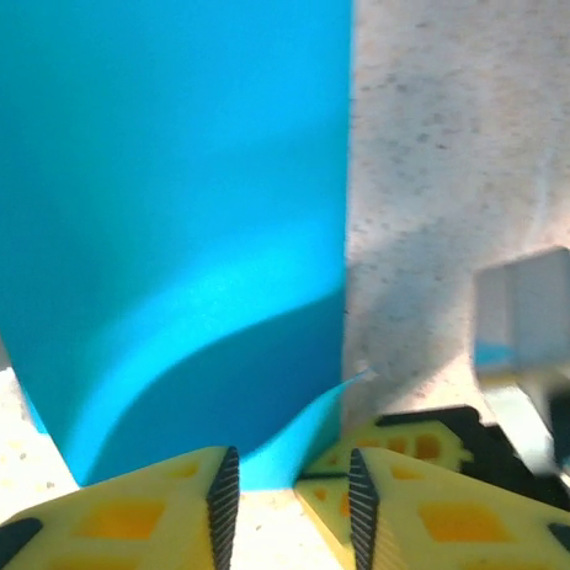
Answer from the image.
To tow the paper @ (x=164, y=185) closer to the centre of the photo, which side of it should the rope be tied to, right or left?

Right

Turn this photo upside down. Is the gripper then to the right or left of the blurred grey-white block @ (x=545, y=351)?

Right

